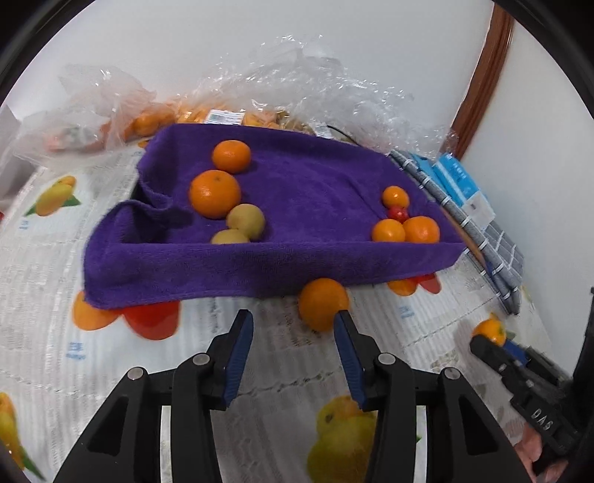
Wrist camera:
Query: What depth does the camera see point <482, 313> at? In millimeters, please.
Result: Approximately 201mm.
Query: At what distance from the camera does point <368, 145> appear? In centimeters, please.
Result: Maybe 36cm.
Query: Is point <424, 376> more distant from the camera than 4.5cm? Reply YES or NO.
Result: YES
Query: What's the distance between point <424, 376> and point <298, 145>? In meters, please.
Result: Roughly 0.29m in a straight line.
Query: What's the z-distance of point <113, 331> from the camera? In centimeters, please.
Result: Point <113, 331> sits about 10cm away.
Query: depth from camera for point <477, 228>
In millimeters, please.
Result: 244mm, roughly.
